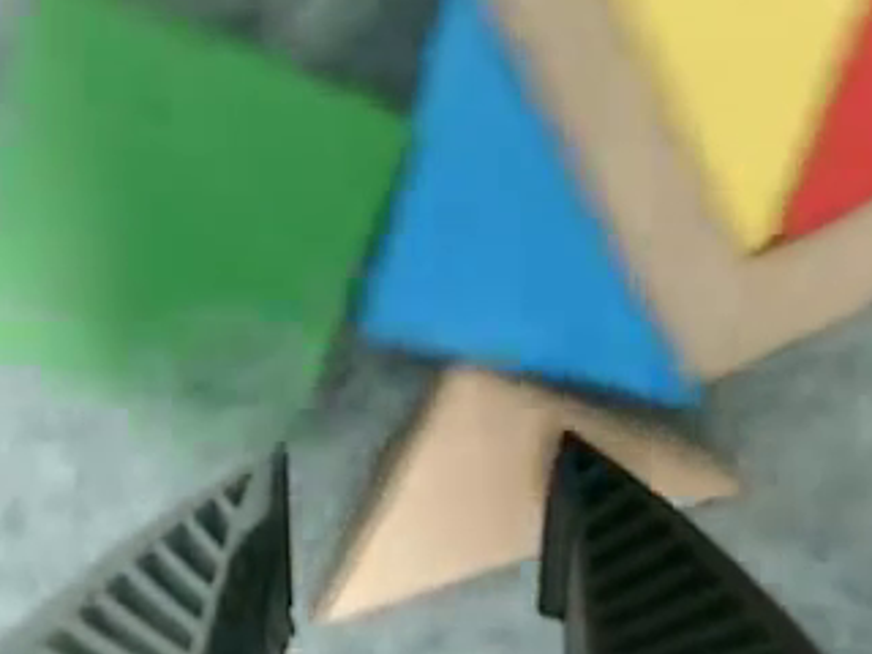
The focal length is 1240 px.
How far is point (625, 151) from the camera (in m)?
0.104
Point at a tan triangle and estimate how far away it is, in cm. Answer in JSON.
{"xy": [453, 513], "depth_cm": 11.9}
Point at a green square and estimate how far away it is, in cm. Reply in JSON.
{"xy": [181, 192], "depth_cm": 10.5}
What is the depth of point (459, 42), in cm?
10.1
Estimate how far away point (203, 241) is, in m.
0.107
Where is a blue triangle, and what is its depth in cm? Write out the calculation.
Pixel: (497, 268)
Opposite edges: (363, 304), (579, 187)
Size in the image = sqrt((579 - 363)^2 + (304 - 187)^2) = 246 px
Real size ≈ 2.1 cm
Distance from the camera = focal length * real size / size in the image = 1240 * 2.1 / 246 = 10.6 cm
